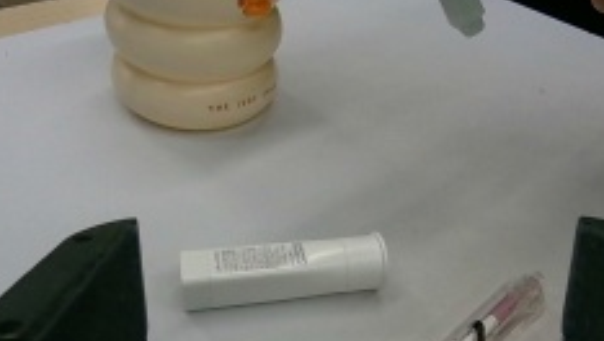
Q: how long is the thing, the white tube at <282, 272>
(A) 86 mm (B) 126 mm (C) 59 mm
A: A
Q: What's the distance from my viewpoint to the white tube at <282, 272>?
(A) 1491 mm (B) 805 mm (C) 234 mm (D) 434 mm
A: C
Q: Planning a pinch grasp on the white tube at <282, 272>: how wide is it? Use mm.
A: 23 mm
